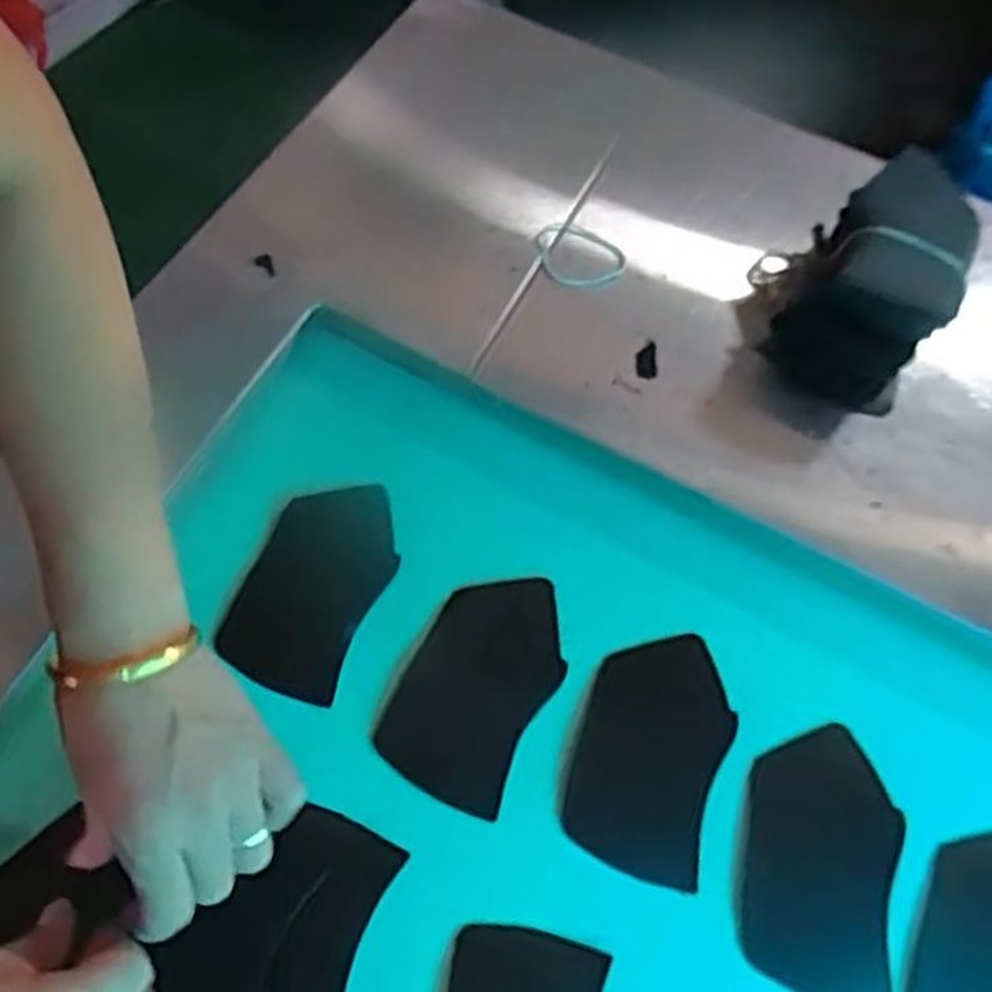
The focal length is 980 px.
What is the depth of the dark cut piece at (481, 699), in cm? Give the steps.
Endpoints: (540, 578), (434, 799)
Physical size ≈ 13.1 cm
Size in pixels = sqrt((540 - 434)^2 + (799 - 578)^2) = 245 px
Depth = focal length * physical size / size in pixels = 980 * 13.1 / 245 = 52.4 cm
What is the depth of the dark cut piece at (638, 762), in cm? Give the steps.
Endpoints: (689, 633), (628, 875)
Physical size ≈ 13.0 cm
Size in pixels = sqrt((689 - 628)^2 + (875 - 633)^2) = 250 px
Depth = focal length * physical size / size in pixels = 980 * 13.0 / 250 = 51.0 cm
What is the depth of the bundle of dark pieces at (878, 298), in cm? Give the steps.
Endpoints: (775, 370), (978, 217)
Physical size ≈ 16.0 cm
Size in pixels = sqrt((978 - 775)^2 + (370 - 217)^2) = 254 px
Depth = focal length * physical size / size in pixels = 980 * 16.0 / 254 = 61.7 cm
